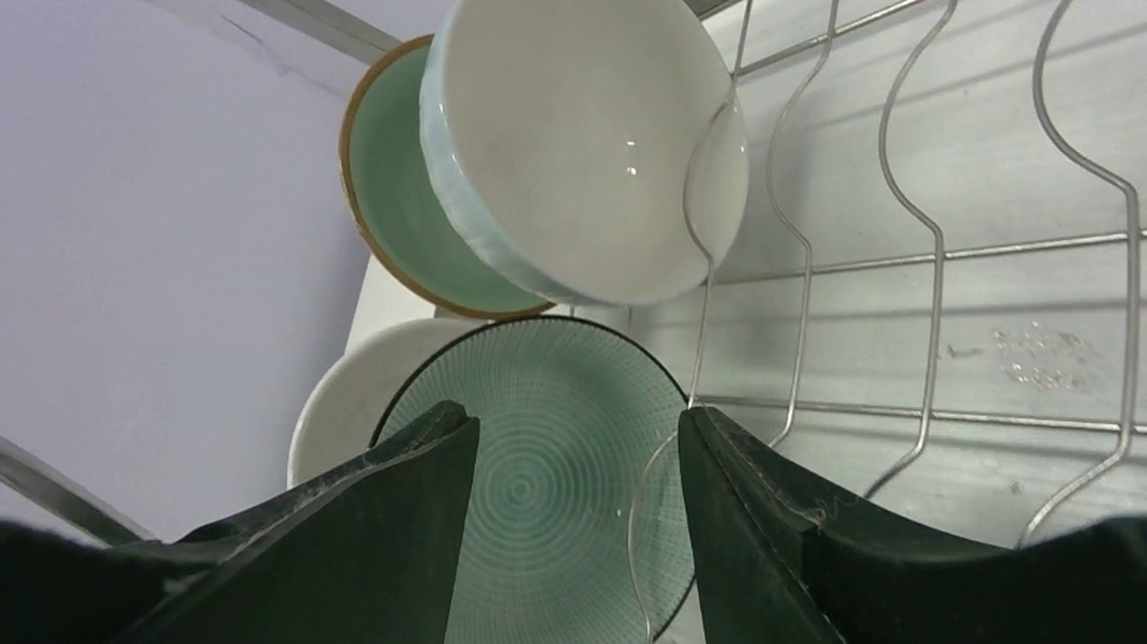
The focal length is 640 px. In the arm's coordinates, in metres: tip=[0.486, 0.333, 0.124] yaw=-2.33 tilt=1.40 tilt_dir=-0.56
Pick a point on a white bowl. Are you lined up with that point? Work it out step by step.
White bowl: pixel (576, 79)
Where the gripper would land if lowered straight down: (825, 485)
Error right in the picture ≈ -0.011 m
Error up in the picture ≈ 0.123 m
Picture right, in the arm's axes = (cos(yaw), sin(yaw)) = (cos(-2.33), sin(-2.33)) = (-0.688, -0.725)
Picture up, in the arm's axes = (-sin(yaw), cos(yaw)) = (0.725, -0.688)
Move = error right × picture right + error up × picture up = -0.011 × (-0.688, -0.725) + 0.123 × (0.725, -0.688) = (0.097, -0.077) m
New position = tip + move = (0.486, 0.333) + (0.097, -0.077) = (0.583, 0.256) m
Distance to move = √(0.097² + (-0.077)²) = 0.124 m
Lined up (within 0.02 m)? 0.124 ≥ 0.02, so no
